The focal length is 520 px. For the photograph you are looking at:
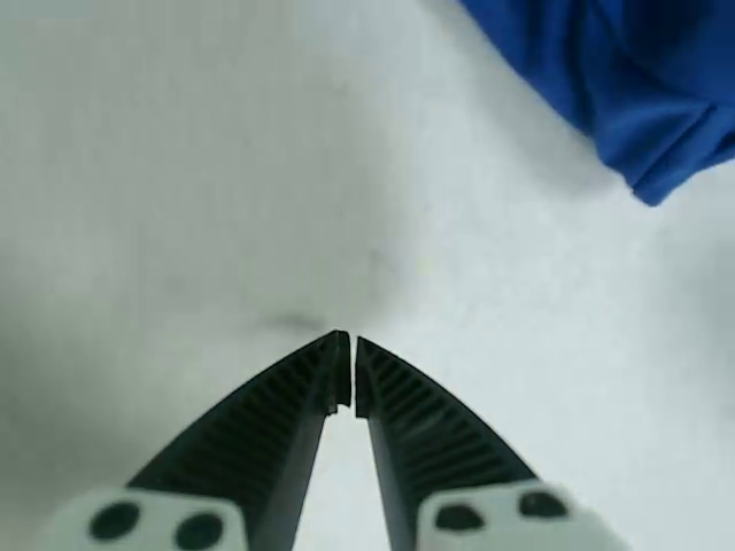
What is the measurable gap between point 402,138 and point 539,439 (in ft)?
0.30

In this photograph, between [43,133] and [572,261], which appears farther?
[572,261]

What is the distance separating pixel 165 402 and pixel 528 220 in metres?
0.10

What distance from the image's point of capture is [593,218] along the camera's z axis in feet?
0.45

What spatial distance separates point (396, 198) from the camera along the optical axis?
0.426ft

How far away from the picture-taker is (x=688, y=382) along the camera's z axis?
0.496 feet

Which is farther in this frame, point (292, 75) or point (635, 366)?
point (635, 366)

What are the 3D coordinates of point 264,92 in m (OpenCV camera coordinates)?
(-0.026, -0.043, 0.121)

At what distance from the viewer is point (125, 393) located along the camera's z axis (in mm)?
131

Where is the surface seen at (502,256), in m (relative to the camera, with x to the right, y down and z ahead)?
(0.033, -0.005, 0.137)

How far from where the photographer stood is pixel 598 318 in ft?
0.47

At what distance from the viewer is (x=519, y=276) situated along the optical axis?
0.14 metres

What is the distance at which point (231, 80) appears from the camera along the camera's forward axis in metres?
0.12

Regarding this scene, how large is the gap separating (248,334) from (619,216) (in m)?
0.10

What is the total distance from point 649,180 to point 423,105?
6.0cm

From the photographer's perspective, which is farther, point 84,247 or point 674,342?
point 674,342

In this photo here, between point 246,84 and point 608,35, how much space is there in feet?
0.28

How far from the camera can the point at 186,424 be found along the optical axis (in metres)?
0.13

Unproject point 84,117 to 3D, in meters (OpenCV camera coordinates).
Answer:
(-0.066, -0.036, 0.117)

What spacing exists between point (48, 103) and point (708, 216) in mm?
167

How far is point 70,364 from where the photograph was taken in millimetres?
128
